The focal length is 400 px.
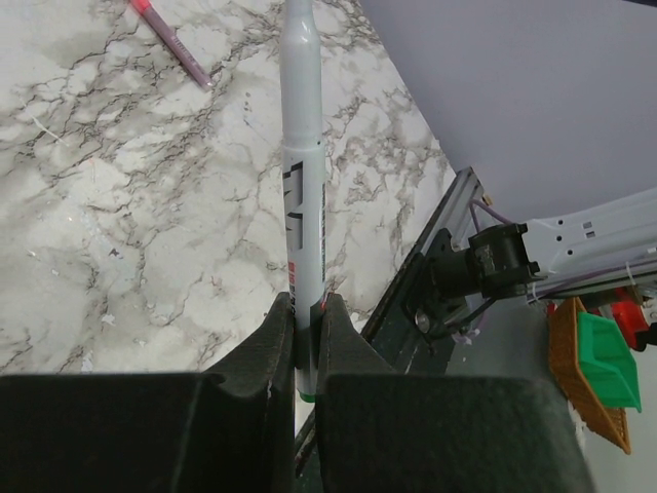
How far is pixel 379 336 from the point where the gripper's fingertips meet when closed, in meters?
0.33

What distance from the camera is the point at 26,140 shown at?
0.26 metres

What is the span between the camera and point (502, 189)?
2.595 feet

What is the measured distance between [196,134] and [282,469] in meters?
0.34

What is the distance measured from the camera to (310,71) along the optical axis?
78mm

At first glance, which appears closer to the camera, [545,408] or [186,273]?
[545,408]

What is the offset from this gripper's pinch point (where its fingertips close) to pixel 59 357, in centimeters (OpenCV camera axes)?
(-16.0, 4.6, 9.3)

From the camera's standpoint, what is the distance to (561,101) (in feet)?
2.17

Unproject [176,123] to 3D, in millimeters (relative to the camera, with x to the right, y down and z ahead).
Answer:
(-136, -111, 349)

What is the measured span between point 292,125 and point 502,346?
69.7 centimetres

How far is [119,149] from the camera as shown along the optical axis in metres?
0.31

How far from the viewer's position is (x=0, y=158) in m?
0.25

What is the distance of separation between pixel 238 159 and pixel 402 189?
0.944 ft

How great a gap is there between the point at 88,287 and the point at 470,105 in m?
0.68

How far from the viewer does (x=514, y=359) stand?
0.70 m

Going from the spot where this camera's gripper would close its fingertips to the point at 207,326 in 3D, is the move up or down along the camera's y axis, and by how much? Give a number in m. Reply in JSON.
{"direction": "down", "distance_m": 0.040}

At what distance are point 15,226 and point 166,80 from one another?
181mm

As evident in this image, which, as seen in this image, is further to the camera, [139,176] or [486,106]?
[486,106]

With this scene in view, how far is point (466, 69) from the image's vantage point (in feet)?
2.28

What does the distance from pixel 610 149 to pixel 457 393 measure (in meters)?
0.81

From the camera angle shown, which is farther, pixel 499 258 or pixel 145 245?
pixel 499 258

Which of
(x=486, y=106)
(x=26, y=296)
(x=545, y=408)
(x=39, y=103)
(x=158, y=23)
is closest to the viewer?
(x=545, y=408)

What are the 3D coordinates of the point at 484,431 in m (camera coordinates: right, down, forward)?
(0.012, 0.014, 0.031)

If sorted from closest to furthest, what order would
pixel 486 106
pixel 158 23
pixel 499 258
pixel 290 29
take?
pixel 290 29, pixel 158 23, pixel 499 258, pixel 486 106

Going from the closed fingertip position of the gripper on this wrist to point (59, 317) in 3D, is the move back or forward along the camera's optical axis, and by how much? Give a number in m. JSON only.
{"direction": "forward", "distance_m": 0.099}

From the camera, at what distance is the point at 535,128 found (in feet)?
2.30

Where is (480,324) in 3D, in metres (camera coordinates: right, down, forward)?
(0.238, 0.116, 0.642)
